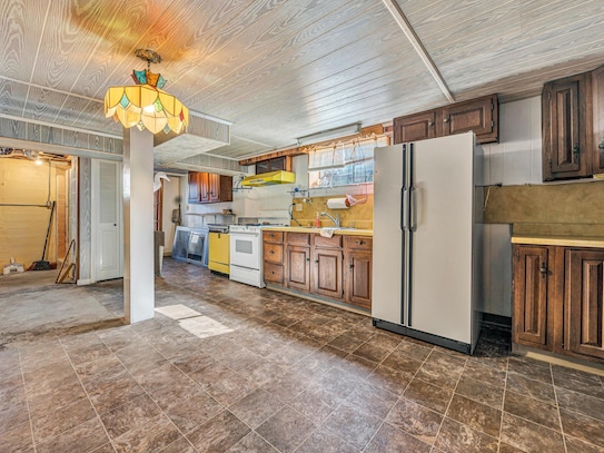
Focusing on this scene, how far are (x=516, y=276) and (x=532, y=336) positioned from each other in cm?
47

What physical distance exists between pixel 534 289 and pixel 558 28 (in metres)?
1.81

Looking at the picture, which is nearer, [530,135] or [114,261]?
[530,135]

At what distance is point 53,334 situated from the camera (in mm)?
2698

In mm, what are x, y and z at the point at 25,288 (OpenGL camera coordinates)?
(-4243, -956, -4398)

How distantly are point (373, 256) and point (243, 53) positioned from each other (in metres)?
2.13

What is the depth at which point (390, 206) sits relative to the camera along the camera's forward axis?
2.63 m

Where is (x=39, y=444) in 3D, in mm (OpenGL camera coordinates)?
(-1266, -1054, -1386)

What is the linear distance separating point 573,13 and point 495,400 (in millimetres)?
2357

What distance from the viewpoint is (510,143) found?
2742 millimetres

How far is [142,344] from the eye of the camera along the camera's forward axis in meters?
2.48

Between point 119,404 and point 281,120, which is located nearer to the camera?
point 119,404

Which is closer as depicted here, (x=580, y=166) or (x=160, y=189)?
(x=580, y=166)

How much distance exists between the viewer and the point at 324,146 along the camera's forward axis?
14.2 feet

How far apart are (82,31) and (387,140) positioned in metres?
3.17

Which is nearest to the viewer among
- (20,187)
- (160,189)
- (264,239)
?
(264,239)

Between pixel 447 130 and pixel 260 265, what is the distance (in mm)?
3079

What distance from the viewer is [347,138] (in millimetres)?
4007

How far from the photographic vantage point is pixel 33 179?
19.8ft

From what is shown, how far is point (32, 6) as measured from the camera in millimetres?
1641

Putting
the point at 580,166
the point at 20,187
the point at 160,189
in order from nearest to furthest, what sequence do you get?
1. the point at 580,166
2. the point at 20,187
3. the point at 160,189

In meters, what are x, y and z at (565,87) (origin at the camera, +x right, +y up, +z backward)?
(2.20, 1.16, -2.24)

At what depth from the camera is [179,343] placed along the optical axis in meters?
2.49
